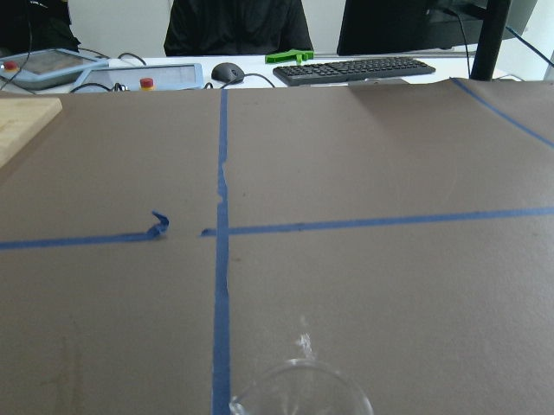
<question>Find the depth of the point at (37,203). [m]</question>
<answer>0.371</answer>
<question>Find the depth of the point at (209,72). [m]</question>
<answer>1.129</answer>
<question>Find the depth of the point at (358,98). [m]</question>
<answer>0.636</answer>
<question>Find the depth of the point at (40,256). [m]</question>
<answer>0.310</answer>
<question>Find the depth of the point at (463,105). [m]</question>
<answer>0.614</answer>
